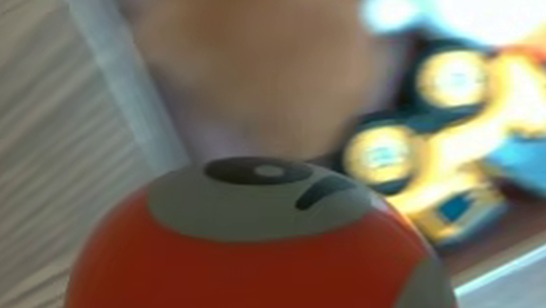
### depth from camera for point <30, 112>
32.4 centimeters.

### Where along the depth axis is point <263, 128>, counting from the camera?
25.2 centimeters.

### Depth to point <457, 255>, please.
26.9 centimeters.

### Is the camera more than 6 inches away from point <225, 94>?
Yes.

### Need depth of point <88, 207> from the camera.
32.9 centimeters.

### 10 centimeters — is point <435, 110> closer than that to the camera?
No.

